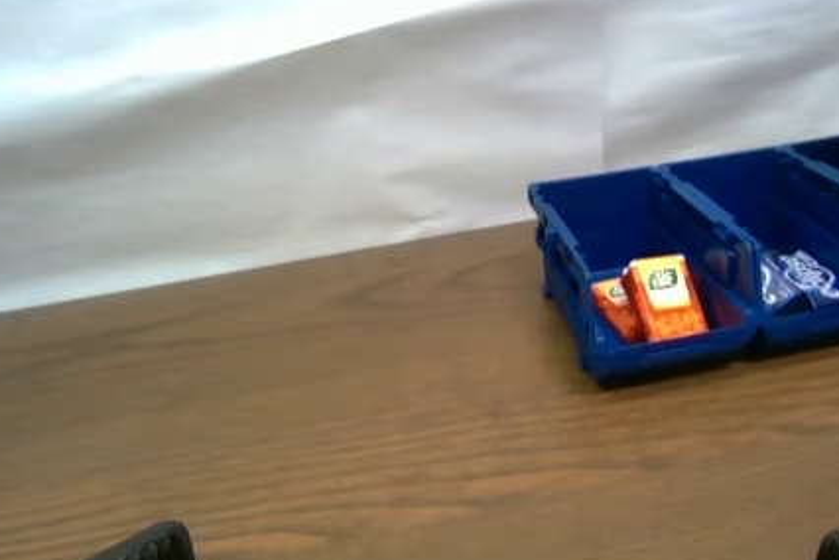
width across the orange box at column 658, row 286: 3.8 cm.
